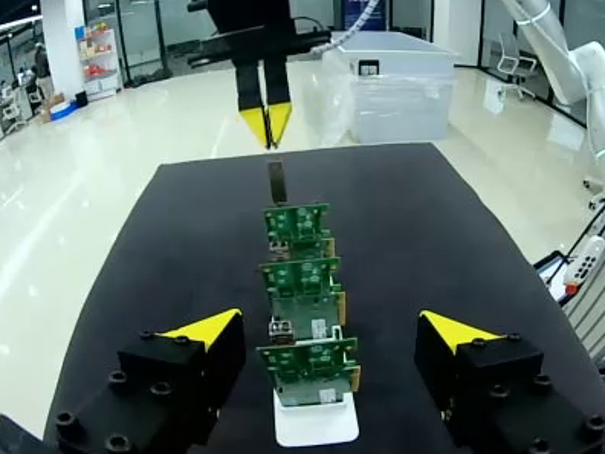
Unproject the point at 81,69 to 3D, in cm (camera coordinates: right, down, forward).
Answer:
(-426.9, -275.3, 445.1)

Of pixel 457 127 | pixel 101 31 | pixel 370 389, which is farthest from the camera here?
pixel 101 31

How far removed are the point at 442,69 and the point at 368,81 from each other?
0.626m

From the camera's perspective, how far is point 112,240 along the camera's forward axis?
1797 mm

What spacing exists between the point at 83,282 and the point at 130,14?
5255mm

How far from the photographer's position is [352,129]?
2380 mm

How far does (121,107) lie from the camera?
13.933 feet

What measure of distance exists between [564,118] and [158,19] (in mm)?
6639

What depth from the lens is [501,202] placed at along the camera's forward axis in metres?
1.784

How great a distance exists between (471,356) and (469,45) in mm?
5897

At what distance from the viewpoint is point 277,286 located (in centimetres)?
27.1

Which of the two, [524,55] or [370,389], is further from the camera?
[524,55]

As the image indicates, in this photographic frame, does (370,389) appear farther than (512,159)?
No

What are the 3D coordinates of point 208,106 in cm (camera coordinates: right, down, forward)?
(-119.4, -145.6, 366.7)

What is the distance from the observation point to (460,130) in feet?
8.877

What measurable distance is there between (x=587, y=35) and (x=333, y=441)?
15.138 feet

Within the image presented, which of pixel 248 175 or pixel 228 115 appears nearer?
pixel 248 175

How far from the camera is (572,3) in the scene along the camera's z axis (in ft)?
7.145

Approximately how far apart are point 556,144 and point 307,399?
3483mm

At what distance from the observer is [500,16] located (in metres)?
3.640

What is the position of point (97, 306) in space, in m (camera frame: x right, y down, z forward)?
(-0.316, 0.127, 0.410)

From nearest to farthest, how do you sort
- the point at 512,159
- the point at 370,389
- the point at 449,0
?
1. the point at 370,389
2. the point at 512,159
3. the point at 449,0

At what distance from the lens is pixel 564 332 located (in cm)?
30.4
